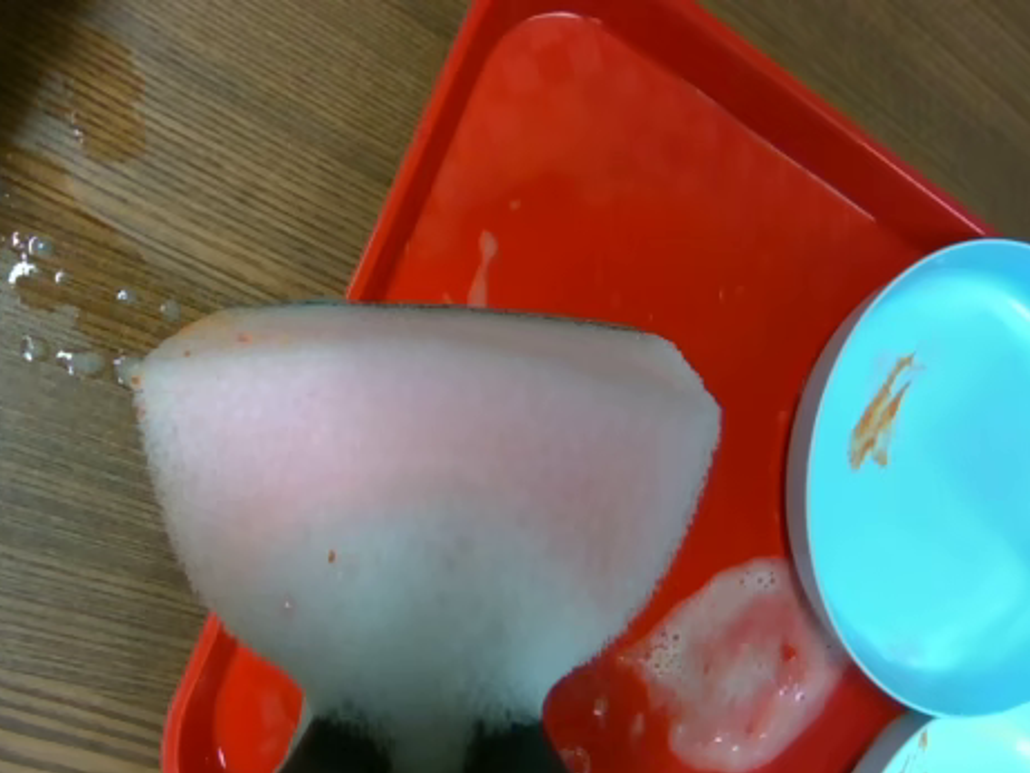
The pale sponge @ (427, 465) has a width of 5.5 cm.
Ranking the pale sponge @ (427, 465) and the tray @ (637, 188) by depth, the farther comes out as the tray.
